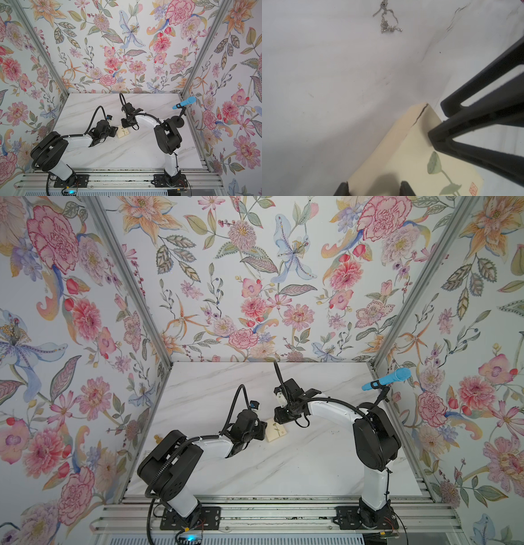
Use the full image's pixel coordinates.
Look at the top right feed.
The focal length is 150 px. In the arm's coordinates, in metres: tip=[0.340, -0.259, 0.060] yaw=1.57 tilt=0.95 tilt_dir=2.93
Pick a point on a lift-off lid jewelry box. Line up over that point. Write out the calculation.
Lift-off lid jewelry box: at (418, 172)
Where the gripper would land: (375, 191)
Offset right in the picture ≈ 0.032 m
Offset up in the picture ≈ 0.011 m
Picture right, in the arm's axes = (cos(yaw), sin(yaw)) = (cos(1.57), sin(1.57)) = (0.001, 1.000)
Picture up, in the arm's axes = (-sin(yaw), cos(yaw)) = (-1.000, 0.001)
Move = offset right × picture right + offset up × picture up = 0.032 × (0.001, 1.000) + 0.011 × (-1.000, 0.001) = (-0.011, 0.032) m
Goal = tip + move = (0.340, -0.259) + (-0.011, 0.032) = (0.329, -0.227) m
Length of the move = √((-0.011)² + 0.032²) = 0.034 m
Lined up before moving (within 0.02 m)? 0.034 ≥ 0.02, so no
